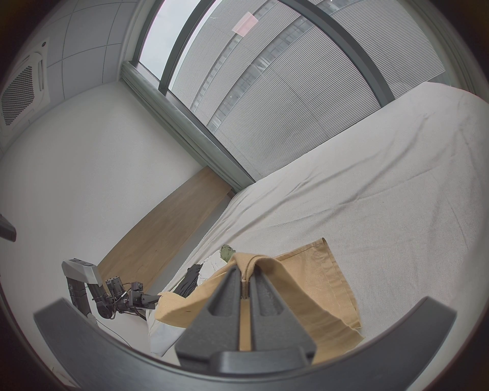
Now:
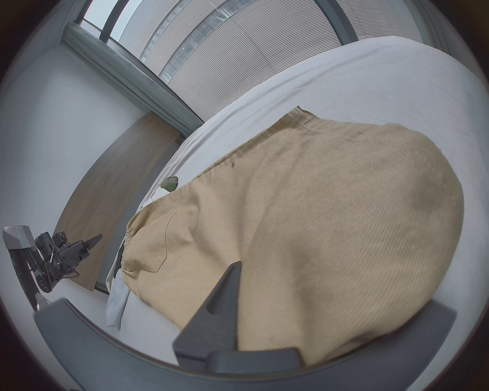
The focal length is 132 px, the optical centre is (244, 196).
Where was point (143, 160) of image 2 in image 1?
[198, 211]
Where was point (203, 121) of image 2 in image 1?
[253, 179]
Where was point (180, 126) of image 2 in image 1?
[232, 182]
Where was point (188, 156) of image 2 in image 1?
[243, 229]
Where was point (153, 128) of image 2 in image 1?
[208, 182]
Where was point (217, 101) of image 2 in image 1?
[266, 163]
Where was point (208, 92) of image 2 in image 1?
[258, 155]
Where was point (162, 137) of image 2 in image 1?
[216, 191]
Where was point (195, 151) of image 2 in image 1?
[251, 227]
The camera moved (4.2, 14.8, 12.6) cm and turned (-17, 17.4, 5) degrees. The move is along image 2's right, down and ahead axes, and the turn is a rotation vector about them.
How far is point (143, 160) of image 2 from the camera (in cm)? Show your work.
In image 1: (198, 211)
Lens distortion: too large to triangulate
Depth ~ 88.0 cm
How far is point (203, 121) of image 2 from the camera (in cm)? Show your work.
In image 1: (253, 179)
Lens distortion: too large to triangulate
Depth ~ 114.1 cm
